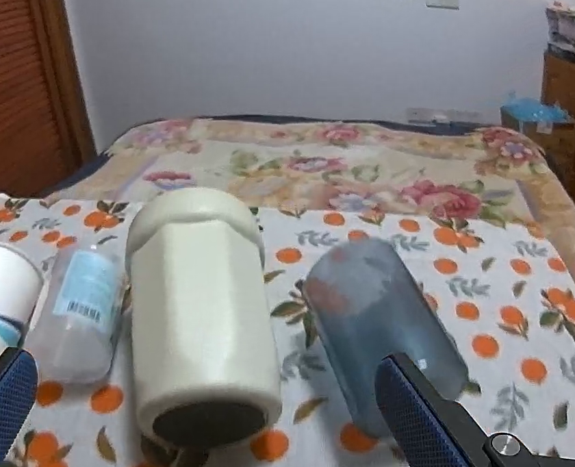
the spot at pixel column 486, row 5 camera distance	1.703 meters
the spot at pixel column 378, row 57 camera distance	1.934 meters
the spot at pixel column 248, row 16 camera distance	1.879 meters
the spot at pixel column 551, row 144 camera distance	1.537 meters
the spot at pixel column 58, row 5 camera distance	1.697 meters
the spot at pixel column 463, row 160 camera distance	1.142 meters
